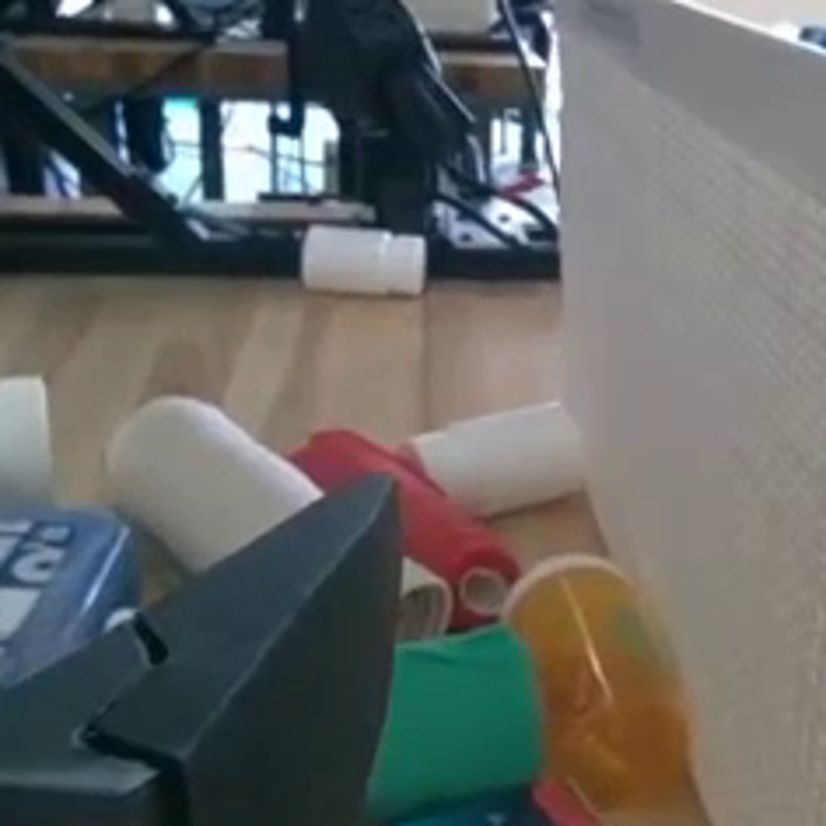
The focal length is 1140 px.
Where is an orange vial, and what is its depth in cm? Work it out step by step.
Pixel: (614, 715)
Endpoints: (563, 559), (638, 800)
Span in pixels = √((638 - 563)² + (800 - 559)²) = 252 px
Physical span ≈ 7.3 cm
Distance from the camera = focal length × physical span / span in pixels = 1140 × 7.3 / 252 = 33.0 cm
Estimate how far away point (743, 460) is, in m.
0.251
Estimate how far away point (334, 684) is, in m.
0.083
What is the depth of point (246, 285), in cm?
69.2
